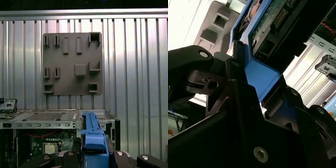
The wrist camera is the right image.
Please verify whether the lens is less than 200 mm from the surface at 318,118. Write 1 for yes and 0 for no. 1
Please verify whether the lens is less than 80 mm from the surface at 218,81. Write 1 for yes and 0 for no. 0
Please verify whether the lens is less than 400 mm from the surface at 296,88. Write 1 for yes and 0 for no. 0
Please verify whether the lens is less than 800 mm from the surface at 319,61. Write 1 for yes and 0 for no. 1
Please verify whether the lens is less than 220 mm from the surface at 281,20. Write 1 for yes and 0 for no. 1
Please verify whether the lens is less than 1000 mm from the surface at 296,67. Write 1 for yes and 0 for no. 1
